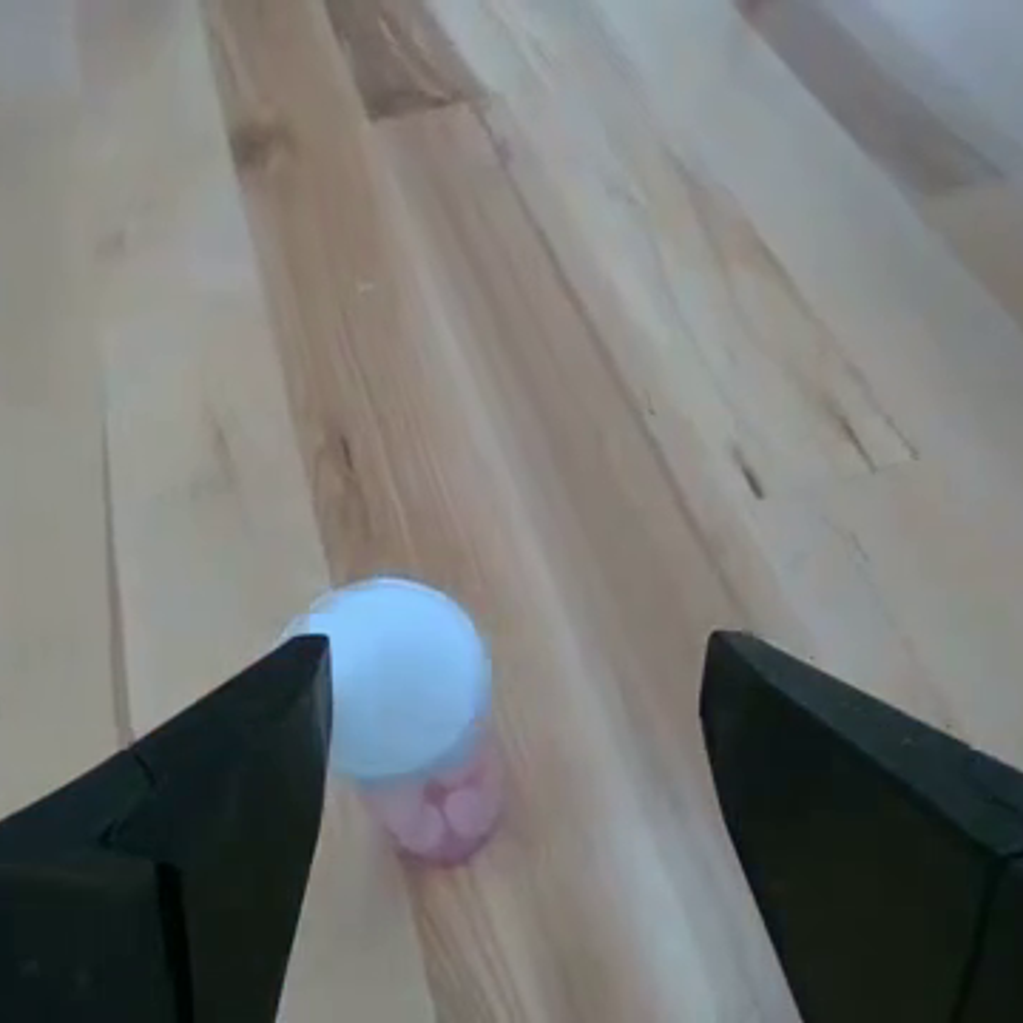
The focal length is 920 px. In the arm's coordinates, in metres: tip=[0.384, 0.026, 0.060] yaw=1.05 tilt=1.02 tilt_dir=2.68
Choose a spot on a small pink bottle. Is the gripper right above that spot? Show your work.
Small pink bottle: pixel (399, 745)
Where the gripper would land: (531, 840)
Gap right in the image ≈ -0.015 m
Gap up in the image ≈ -0.008 m (as if seen from straight overhead; perspective puts the point's pixel above the landing spot)
Image right, in the arm's axes = (cos(yaw), sin(yaw)) = (cos(1.05), sin(1.05)) = (0.498, 0.867)
Image up, in the arm's axes = (-sin(yaw), cos(yaw)) = (-0.867, 0.498)
Move = gap right * image right + gap up * image up = -0.015 * (0.498, 0.867) + (-0.008) * (-0.867, 0.498) = (-0.001, -0.017) m
Goal = tip + move = (0.384, 0.026) + (-0.001, -0.017) = (0.383, 0.009) m
Distance to move = sqrt((-0.001)^2 + (-0.017)^2) = 0.017 m
Lined up (within 0.02 m)? 0.017 < 0.02, so yes
